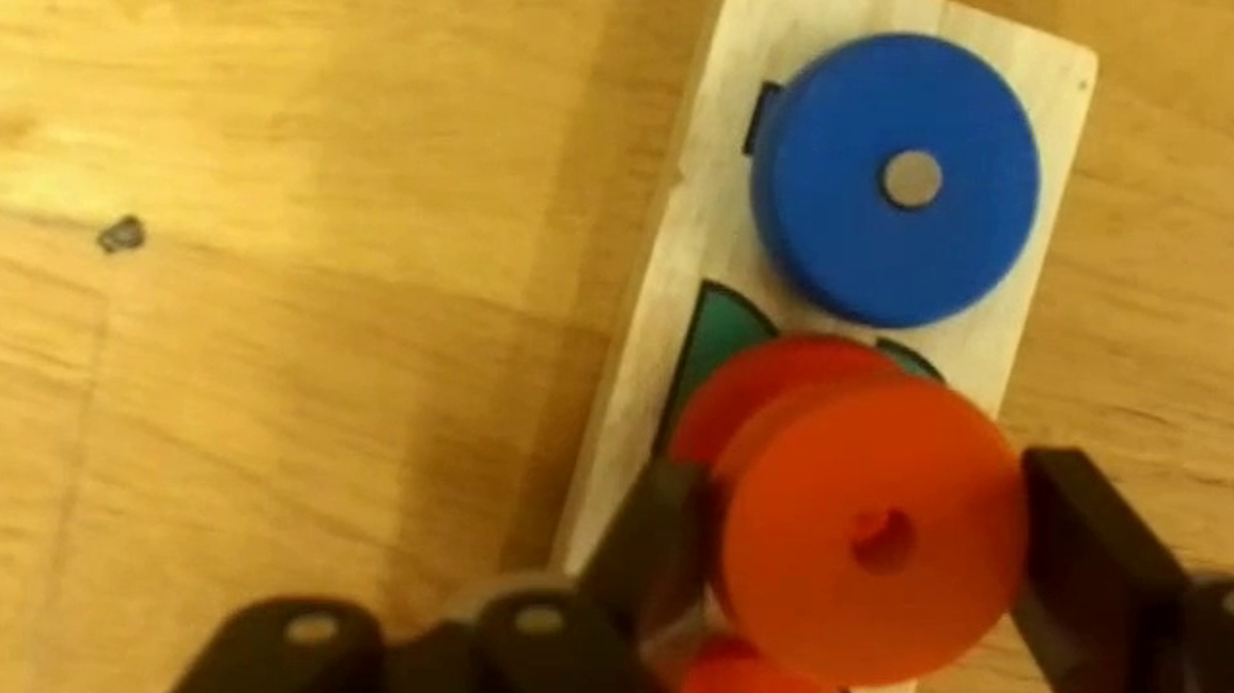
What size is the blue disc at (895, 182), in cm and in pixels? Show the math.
True span ~ 3.7 cm
Edges: (895, 33), (895, 327)
Span in pixels = 327 - 33 = 294 px
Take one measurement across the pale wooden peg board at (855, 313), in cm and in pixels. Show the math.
True span ~ 5.3 cm
Edges: (650, 252), (1013, 360)
Span in pixels = sqrt((1013 - 650)**2 + (360 - 252)**2) = 379 px
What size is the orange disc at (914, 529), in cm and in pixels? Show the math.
True span ~ 3.4 cm
Edges: (721, 533), (1026, 527)
Span in pixels = sqrt((1026 - 721)**2 + (533 - 527)**2) = 305 px
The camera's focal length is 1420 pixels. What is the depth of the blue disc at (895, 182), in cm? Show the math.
Distance = focal length * true span / span in pixels = 1420 * 3.7 / 294 = 17.9 cm
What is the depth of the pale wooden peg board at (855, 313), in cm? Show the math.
Distance = focal length * true span / span in pixels = 1420 * 5.3 / 379 = 19.9 cm
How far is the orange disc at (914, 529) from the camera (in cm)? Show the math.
Distance = focal length * true span / span in pixels = 1420 * 3.4 / 305 = 15.8 cm
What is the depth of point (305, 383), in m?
0.193
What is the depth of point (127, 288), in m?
0.188
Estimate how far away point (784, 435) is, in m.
0.154
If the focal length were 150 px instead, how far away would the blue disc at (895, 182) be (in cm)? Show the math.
Distance = focal length * true span / span in pixels = 150 * 3.7 / 294 = 1.9 cm
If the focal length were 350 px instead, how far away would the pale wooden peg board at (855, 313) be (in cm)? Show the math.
Distance = focal length * true span / span in pixels = 350 * 5.3 / 379 = 4.9 cm
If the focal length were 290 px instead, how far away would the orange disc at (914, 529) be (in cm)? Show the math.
Distance = focal length * true span / span in pixels = 290 * 3.4 / 305 = 3.2 cm
